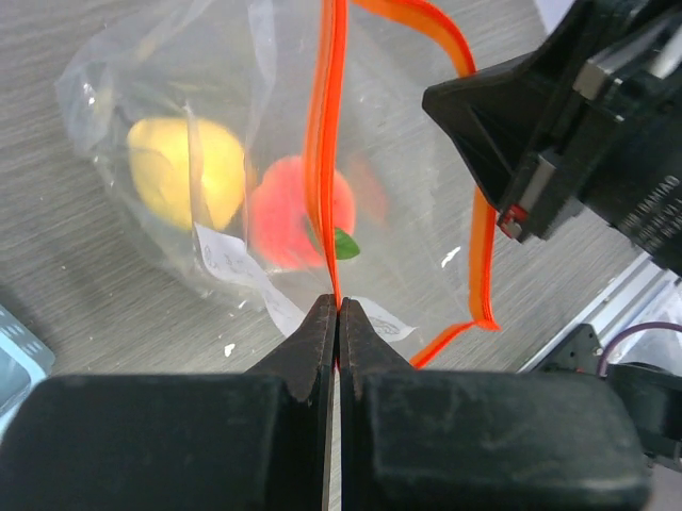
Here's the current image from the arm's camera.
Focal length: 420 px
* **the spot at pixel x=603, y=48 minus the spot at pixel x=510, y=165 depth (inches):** -2.4
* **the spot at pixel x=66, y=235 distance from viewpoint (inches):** 11.4
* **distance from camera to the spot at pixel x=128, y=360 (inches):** 11.9
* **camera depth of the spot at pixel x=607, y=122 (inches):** 4.6
